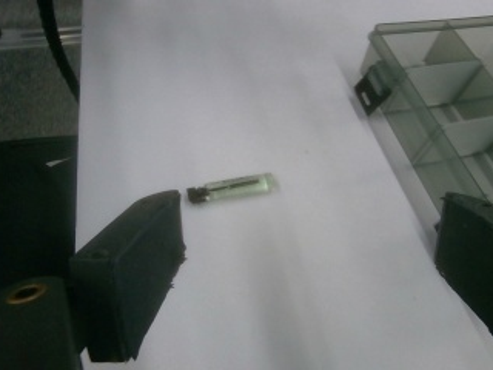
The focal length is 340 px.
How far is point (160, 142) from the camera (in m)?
0.220
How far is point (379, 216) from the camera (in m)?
0.210
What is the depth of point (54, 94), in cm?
100.1
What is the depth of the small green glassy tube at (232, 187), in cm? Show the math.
Physical span ≈ 5.3 cm
Opposite edges: (189, 194), (274, 181)
Span in the image = sqrt((274 - 189)^2 + (194 - 181)^2) = 86 px
Depth = focal length * physical span / span in the image = 340 * 5.3 / 86 = 21.0 cm
